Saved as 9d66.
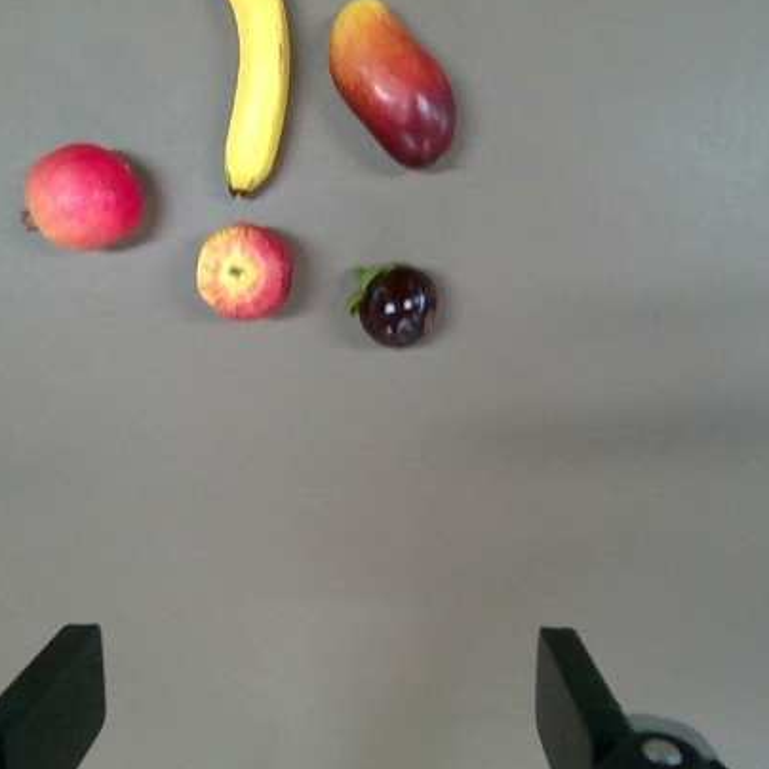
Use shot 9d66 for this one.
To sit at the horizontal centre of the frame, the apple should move right.
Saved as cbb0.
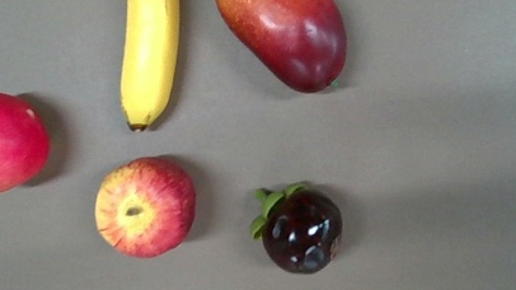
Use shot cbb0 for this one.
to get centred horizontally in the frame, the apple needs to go right.
